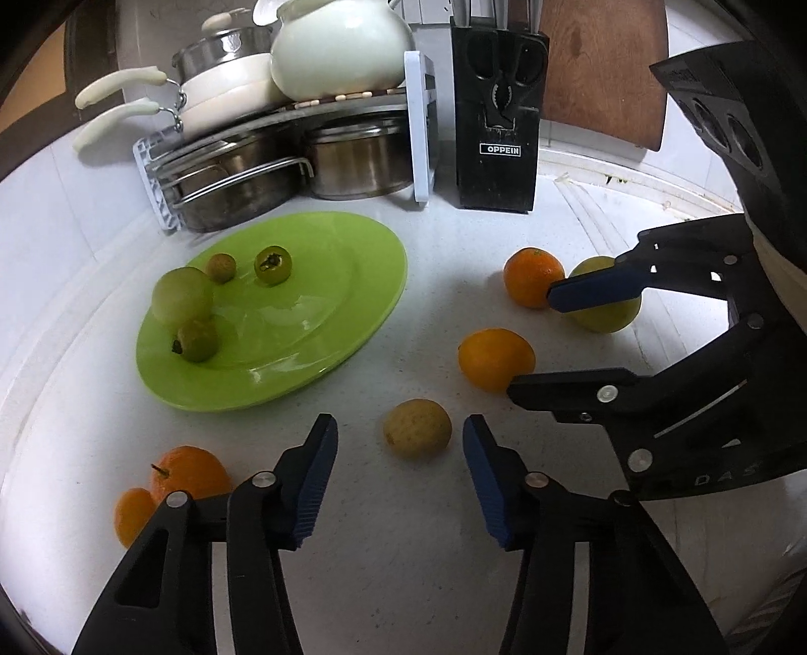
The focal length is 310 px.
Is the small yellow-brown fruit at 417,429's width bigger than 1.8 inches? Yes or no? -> no
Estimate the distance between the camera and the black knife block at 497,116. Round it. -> From where the picture was taken, the black knife block at 497,116 is about 9 inches away.
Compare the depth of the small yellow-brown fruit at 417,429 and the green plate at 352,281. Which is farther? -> Comparing how far the small yellow-brown fruit at 417,429 and the green plate at 352,281 are from the camera, the farther is the green plate.
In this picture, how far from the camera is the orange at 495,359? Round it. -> The camera sees the orange at 495,359 at a depth of 5 inches.
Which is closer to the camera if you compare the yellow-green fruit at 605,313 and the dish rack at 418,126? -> Of the two, the yellow-green fruit at 605,313 and the dish rack at 418,126, the one nearest the camera is the yellow-green fruit.
